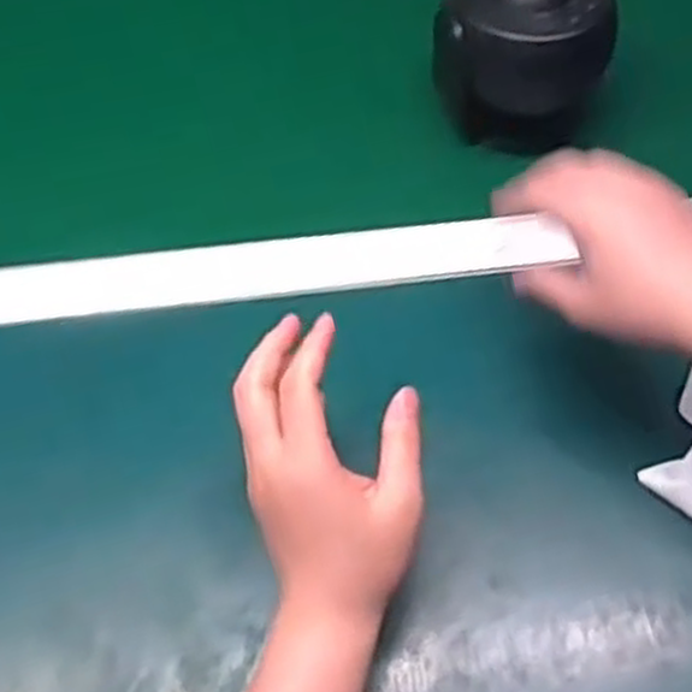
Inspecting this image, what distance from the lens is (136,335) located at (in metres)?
0.58

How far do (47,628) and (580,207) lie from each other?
336mm

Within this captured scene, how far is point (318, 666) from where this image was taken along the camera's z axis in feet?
1.37

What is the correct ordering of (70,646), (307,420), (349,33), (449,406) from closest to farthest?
(307,420)
(70,646)
(449,406)
(349,33)

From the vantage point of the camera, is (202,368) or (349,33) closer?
(202,368)

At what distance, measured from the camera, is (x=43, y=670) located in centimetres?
49.2

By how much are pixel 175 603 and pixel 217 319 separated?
170 mm

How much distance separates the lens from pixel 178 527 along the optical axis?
1.712ft

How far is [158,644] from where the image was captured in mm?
491

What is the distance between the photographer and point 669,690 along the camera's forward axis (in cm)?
45.7

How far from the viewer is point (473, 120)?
614 millimetres

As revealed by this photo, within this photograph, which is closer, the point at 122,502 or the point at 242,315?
the point at 122,502

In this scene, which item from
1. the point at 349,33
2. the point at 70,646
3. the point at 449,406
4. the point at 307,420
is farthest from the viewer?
the point at 349,33

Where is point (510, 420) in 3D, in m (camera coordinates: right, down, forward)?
(0.096, 0.043, 0.540)

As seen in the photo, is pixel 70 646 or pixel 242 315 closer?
pixel 70 646

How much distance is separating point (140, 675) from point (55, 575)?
6.9 centimetres

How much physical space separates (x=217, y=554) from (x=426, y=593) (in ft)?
0.36

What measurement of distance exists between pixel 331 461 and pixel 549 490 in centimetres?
15.0

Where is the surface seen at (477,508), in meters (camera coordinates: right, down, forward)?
(0.073, 0.089, 0.520)

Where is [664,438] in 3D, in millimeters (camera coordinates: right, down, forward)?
(180, 52, 518)

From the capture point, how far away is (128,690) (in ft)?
1.59

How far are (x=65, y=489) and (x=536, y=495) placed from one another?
0.25 m

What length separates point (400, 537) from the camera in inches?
16.95
